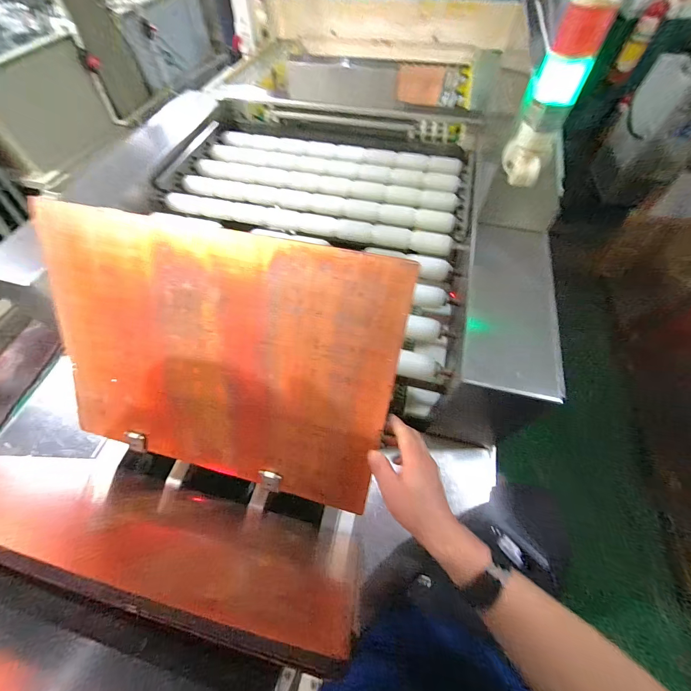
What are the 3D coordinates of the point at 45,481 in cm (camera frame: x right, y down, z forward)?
(-64.2, 29.2, 67.1)

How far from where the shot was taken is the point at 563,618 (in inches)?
11.75

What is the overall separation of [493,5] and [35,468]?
189.2cm

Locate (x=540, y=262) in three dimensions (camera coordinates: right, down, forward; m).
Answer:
(0.350, -0.149, 0.564)

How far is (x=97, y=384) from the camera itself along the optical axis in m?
0.538

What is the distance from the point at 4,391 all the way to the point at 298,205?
1954 mm

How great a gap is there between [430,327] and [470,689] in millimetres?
477

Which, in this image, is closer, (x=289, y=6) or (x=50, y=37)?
(x=289, y=6)

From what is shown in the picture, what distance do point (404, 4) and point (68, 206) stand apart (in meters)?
1.392

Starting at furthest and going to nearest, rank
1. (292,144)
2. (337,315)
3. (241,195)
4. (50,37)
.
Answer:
(50,37), (292,144), (241,195), (337,315)

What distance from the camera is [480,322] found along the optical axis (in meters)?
0.607

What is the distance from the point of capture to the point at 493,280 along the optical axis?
597 mm

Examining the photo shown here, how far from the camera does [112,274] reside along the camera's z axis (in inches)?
17.86

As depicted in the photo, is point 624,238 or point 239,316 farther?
point 624,238

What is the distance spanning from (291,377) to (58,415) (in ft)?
2.187

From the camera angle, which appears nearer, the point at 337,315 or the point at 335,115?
the point at 337,315

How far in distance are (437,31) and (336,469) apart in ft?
5.156

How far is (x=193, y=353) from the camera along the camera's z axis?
473 mm

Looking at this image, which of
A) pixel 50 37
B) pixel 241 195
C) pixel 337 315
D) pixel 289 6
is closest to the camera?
pixel 337 315

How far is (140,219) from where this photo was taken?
418 mm

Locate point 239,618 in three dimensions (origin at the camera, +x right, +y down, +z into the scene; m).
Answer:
(-0.076, 0.194, 0.223)

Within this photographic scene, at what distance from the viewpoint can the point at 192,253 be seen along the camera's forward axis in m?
0.416

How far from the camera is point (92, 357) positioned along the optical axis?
1.701 ft
